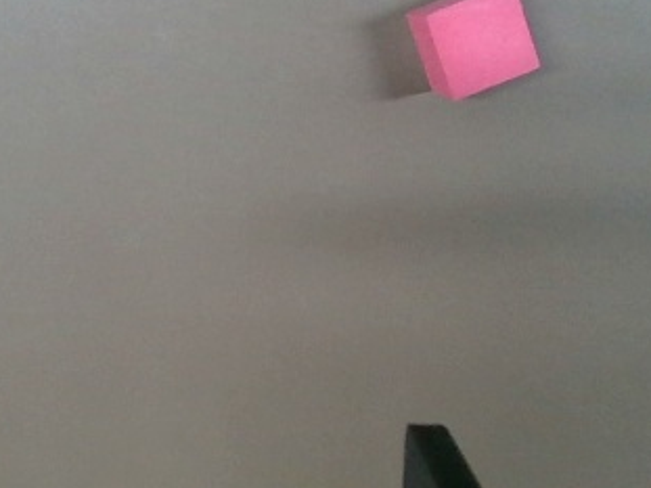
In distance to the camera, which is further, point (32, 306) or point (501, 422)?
point (501, 422)

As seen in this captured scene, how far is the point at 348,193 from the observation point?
60.6cm

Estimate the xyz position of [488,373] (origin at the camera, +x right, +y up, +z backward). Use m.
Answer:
(0.123, -0.098, -0.660)

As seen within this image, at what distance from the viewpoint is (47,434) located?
0.638m

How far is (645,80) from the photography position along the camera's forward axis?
60.5cm

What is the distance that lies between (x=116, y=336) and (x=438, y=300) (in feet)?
0.812

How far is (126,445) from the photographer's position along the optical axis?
64.8cm

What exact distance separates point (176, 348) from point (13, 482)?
0.585ft

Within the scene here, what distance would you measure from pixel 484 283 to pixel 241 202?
7.63 inches

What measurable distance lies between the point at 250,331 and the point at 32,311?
168 millimetres

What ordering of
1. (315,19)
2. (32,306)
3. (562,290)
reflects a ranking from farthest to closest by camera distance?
(562,290) > (32,306) > (315,19)

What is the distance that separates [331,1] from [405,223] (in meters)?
0.172

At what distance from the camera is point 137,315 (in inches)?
24.28

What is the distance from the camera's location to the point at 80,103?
1.854 feet

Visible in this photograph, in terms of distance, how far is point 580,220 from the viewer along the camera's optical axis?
631 millimetres

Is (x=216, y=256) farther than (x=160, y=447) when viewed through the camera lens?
No

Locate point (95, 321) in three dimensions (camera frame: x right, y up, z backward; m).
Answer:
(-0.177, -0.060, -0.615)

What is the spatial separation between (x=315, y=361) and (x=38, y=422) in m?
0.224

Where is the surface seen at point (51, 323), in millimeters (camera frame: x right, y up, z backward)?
(-211, -62, -612)

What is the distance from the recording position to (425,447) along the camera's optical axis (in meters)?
0.151

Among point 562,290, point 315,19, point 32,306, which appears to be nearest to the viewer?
point 315,19

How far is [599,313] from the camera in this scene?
0.655 m

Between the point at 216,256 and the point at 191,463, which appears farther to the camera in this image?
the point at 191,463
